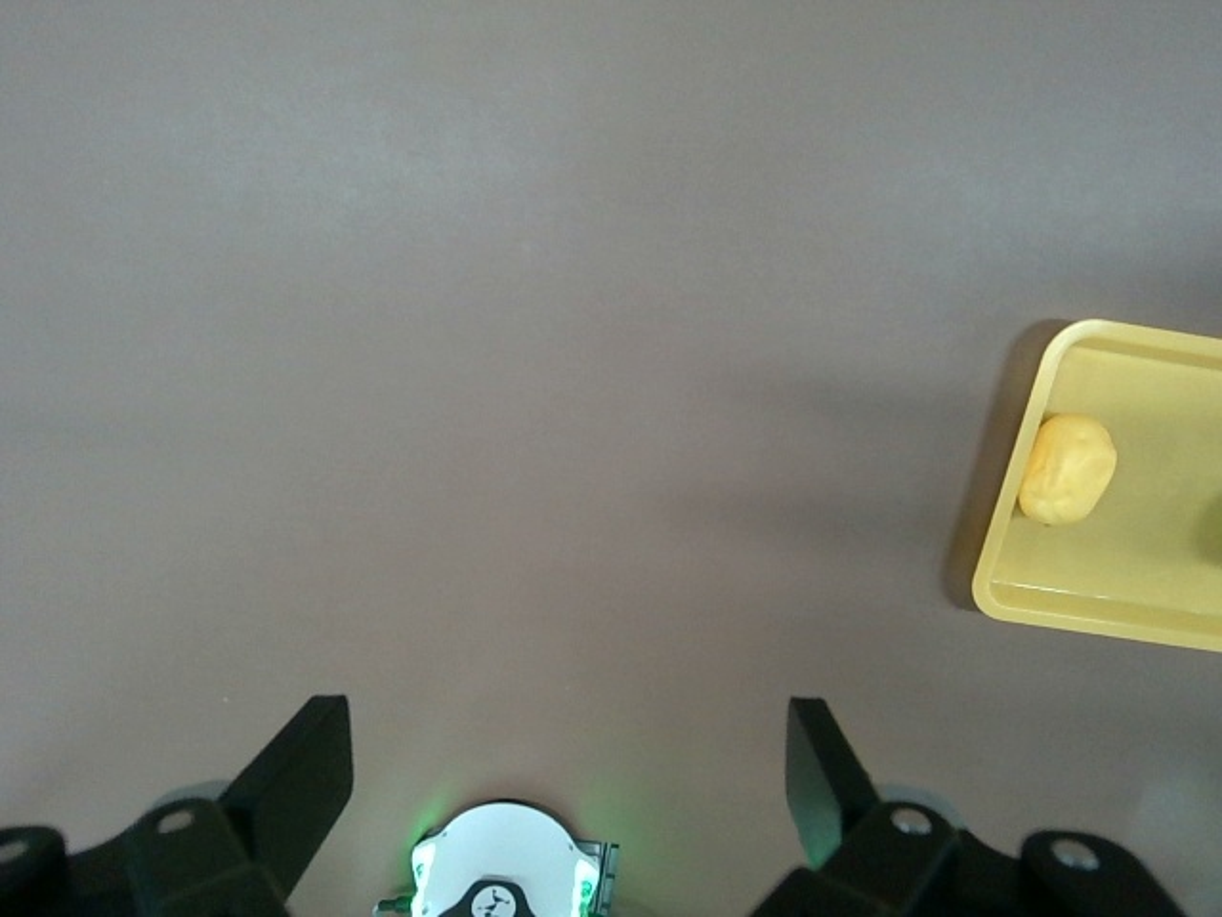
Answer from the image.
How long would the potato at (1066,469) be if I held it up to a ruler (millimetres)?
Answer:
Roughly 91 mm.
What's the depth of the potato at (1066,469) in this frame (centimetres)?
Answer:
It's roughly 59.4 cm from the lens.
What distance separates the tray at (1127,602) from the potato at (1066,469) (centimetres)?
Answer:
Estimated: 17.4 cm.
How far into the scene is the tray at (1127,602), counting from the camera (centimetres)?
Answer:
The tray at (1127,602) sits about 66.7 cm away.
